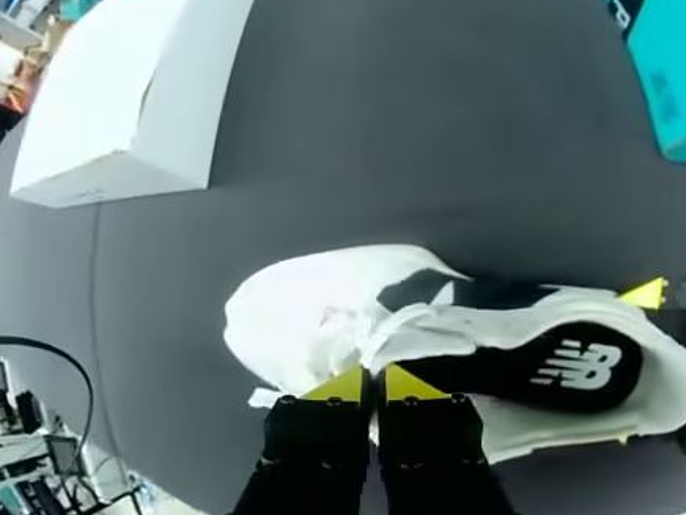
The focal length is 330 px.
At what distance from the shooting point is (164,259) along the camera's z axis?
0.997 ft

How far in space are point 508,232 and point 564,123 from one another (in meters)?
0.103

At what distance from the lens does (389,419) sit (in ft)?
0.281

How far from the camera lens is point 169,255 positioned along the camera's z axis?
0.991ft

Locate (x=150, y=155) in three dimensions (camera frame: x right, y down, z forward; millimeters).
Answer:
(-151, -75, 217)

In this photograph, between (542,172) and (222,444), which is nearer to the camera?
(542,172)

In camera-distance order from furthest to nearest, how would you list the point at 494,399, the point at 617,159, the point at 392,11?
the point at 392,11, the point at 617,159, the point at 494,399

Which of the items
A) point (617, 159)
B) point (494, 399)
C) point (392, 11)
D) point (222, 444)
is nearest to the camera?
point (494, 399)

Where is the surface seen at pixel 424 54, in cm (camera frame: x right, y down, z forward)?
(6.6, -17.3, 23.9)

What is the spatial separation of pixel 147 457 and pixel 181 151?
0.371 meters

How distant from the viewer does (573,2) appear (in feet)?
0.642

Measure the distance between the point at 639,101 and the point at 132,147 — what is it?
41.9 cm

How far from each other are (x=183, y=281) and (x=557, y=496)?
397 mm

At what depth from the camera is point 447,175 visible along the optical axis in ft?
0.754

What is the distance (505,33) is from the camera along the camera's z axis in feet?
0.716

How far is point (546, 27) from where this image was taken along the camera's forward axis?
20.6cm

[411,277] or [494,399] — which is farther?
[411,277]

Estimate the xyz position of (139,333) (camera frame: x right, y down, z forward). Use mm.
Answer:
(-228, 86, 314)

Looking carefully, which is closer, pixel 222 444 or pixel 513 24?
pixel 513 24

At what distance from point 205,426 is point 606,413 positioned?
34.0 cm

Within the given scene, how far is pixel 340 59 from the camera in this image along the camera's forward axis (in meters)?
0.261

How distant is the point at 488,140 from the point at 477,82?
54mm

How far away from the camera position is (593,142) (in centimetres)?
19.5
